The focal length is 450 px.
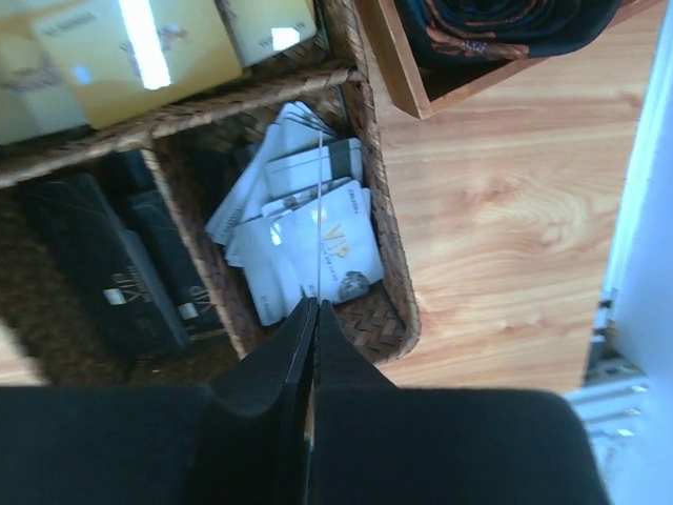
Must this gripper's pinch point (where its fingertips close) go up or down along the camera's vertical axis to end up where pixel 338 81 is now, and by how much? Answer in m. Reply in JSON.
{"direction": "up", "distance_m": 0.089}

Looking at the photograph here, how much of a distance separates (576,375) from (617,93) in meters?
0.243

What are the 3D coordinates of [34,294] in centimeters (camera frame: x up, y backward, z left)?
(-2.1, -22.9, 15.5)

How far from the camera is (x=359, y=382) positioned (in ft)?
0.266

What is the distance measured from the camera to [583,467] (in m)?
0.030

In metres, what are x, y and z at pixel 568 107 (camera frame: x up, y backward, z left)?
(0.095, -0.294, -0.152)

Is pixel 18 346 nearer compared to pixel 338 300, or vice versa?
pixel 18 346

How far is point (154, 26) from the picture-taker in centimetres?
21.6

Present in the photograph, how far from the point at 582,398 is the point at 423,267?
0.747ft

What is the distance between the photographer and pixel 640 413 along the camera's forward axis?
15.93 inches

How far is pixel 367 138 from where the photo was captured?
0.211 m

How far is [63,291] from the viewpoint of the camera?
256 millimetres

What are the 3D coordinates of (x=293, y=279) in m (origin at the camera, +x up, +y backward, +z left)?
(-0.017, -0.280, 0.026)

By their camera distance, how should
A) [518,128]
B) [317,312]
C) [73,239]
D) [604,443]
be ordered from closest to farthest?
[317,312]
[73,239]
[518,128]
[604,443]

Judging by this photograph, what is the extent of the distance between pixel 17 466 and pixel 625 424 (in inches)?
20.94

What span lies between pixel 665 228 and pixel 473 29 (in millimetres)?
246

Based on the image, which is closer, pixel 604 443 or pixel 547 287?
pixel 547 287

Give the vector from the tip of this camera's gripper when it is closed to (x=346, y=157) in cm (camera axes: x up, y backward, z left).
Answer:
(7.2, -10.4, -1.3)

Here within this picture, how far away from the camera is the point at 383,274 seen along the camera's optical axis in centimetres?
30.7

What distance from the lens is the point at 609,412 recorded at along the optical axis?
0.434m

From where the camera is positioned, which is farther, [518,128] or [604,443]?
[604,443]

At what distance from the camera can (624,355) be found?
0.408 metres

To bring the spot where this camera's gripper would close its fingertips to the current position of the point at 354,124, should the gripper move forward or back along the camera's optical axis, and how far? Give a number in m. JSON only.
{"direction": "forward", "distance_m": 0.098}

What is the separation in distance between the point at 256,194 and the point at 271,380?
0.177 meters

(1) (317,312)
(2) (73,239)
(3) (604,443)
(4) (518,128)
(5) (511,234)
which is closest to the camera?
(1) (317,312)

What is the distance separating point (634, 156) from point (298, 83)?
0.918 feet

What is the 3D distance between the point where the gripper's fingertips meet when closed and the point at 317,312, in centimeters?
2.1
